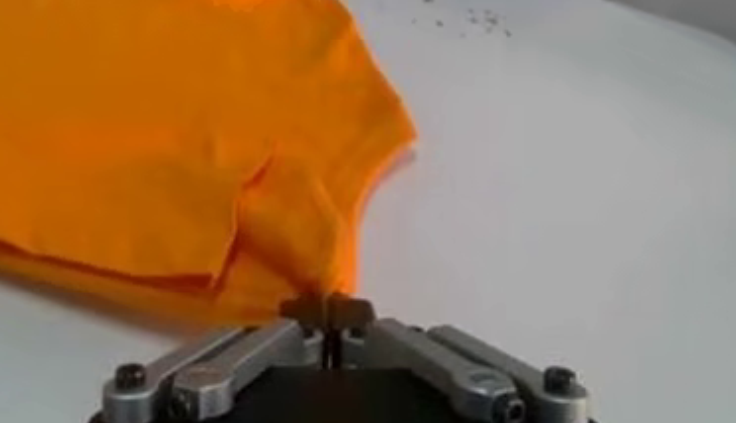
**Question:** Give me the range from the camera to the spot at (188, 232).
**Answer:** 25.7 centimetres

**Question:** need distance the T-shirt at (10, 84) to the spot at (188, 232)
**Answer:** 12.5 centimetres

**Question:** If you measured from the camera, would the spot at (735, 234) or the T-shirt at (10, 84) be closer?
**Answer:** the T-shirt at (10, 84)

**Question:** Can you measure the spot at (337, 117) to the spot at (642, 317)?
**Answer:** 17.7 centimetres

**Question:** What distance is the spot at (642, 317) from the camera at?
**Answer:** 32.4 centimetres

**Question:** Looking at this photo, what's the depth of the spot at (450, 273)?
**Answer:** 30.1 centimetres

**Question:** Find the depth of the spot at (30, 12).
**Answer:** 33.4 centimetres

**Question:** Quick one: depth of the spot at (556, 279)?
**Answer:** 32.2 centimetres

